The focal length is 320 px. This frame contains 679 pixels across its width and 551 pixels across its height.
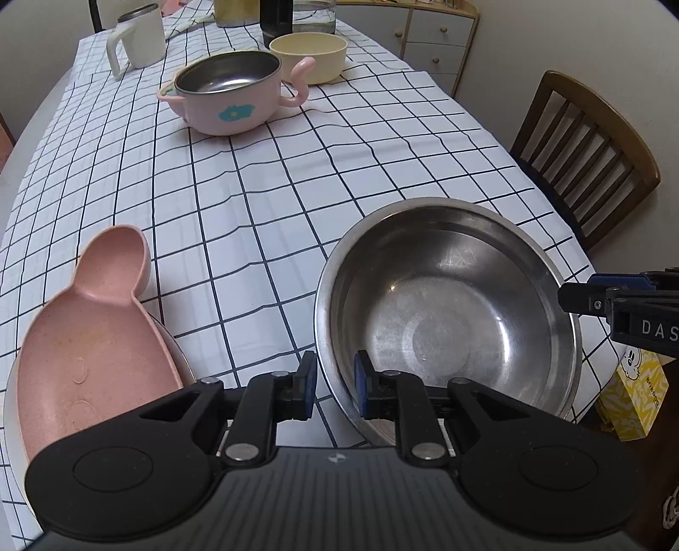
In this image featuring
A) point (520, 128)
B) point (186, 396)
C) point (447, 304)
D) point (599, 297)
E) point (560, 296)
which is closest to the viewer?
point (186, 396)

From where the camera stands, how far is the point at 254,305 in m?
0.23

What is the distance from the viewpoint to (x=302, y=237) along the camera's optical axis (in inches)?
10.37

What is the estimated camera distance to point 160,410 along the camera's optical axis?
7.3cm

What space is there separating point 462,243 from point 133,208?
30.8 centimetres

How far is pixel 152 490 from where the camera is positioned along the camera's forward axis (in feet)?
0.14

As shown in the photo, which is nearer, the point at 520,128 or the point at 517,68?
the point at 517,68

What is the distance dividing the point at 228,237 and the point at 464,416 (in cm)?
23.6

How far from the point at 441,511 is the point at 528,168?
42.10 inches

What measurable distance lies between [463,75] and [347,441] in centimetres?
134.4

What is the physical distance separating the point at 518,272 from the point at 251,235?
0.22 m

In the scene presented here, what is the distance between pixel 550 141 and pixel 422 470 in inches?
42.18

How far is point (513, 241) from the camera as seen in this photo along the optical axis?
0.672 ft

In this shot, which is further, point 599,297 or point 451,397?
point 599,297

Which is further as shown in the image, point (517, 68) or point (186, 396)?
point (517, 68)

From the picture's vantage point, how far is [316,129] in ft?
1.10

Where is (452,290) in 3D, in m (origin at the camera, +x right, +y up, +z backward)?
(0.085, -0.006, -0.221)

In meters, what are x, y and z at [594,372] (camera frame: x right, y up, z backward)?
(0.244, -0.086, -0.216)

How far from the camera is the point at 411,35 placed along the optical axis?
796mm

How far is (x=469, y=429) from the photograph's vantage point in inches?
2.71

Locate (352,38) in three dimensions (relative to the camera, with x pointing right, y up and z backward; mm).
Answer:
(35, 497, -506)

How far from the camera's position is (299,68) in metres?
0.29

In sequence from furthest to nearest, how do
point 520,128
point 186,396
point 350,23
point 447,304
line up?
point 520,128 > point 350,23 > point 447,304 > point 186,396
